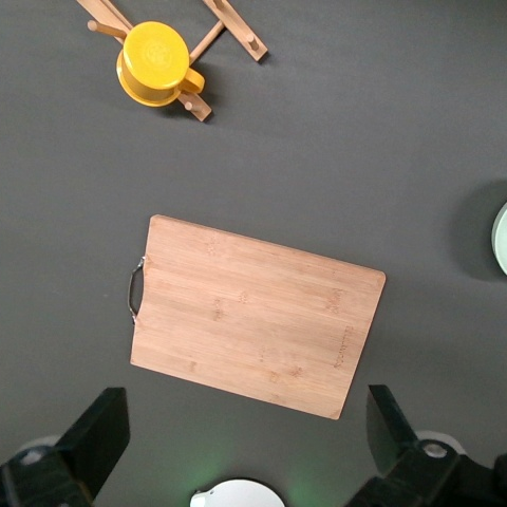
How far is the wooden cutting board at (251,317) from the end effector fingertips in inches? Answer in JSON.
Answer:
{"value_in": 16.6}
